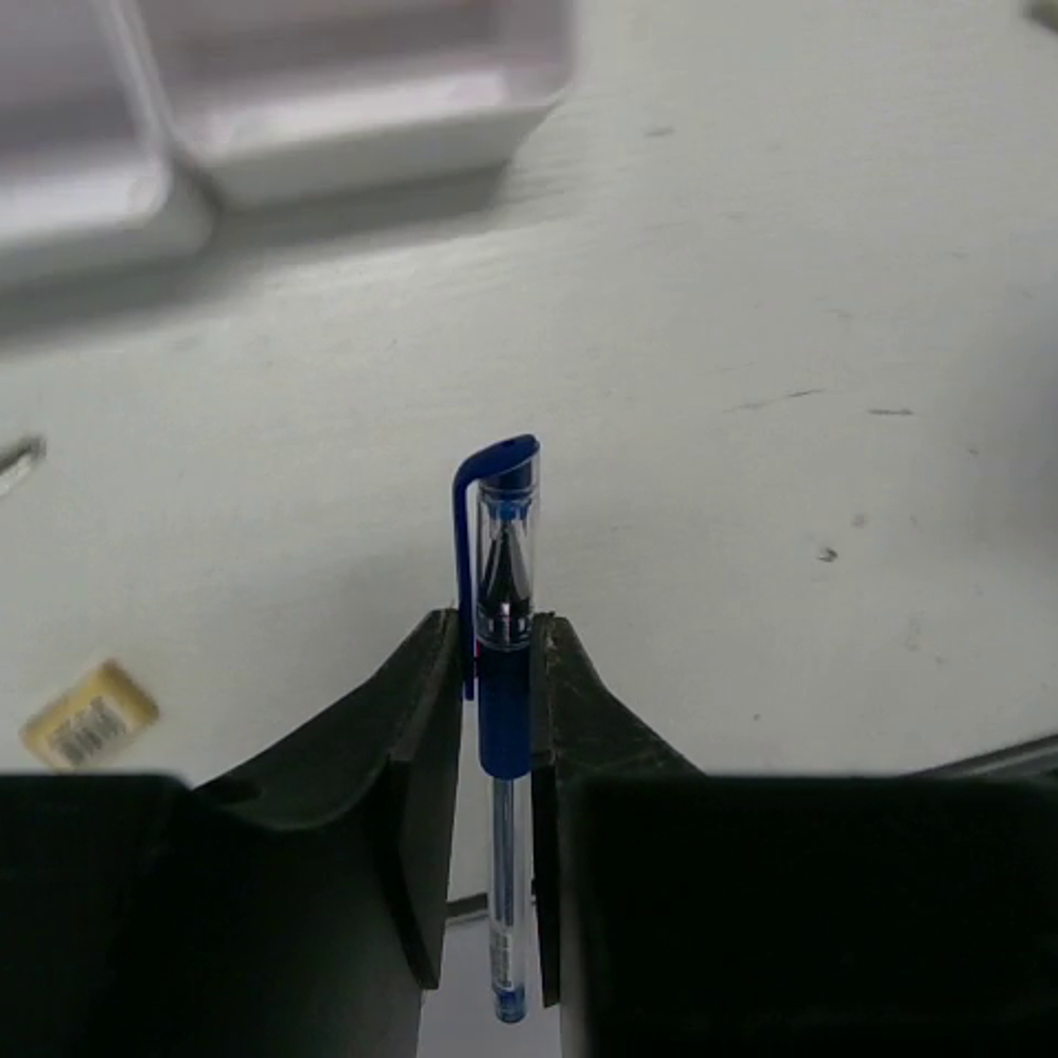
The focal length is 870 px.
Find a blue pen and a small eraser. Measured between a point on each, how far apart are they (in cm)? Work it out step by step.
Blue pen: pixel (494, 578), depth: about 13.4 cm
Small eraser: pixel (102, 710), depth: about 26.4 cm
Difference across the image: about 13.4 cm
Depth difference = 26.4 - 13.4 = 13.0 cm
Total distance = sqrt(difference across the image^2 + depth difference^2) = sqrt(13.4^2 + 13.0^2) = 18.7 cm
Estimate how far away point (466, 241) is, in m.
0.269
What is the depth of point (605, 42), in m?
0.265
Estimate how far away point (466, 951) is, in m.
0.316
